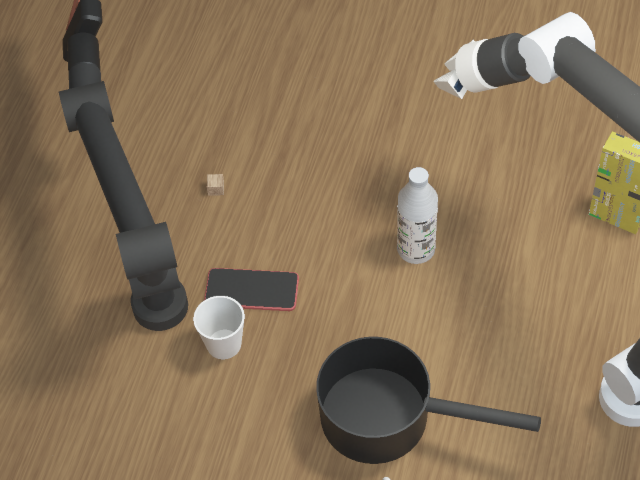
How far away from the viewer does the cup near (220, 325) sit? No need to be exact. Answer: 7 feet
Find the depth of the phone near (254, 288). No need to be exact. Answer: 8 feet
What is the depth value of the bottle near (417, 218)? No need to be exact. Answer: 7 feet
How much distance separates the camera from the cube near (215, 184)? No need to be exact. Answer: 8 feet
Find the depth of the point at (216, 291). No need to be exact. Answer: 8 feet
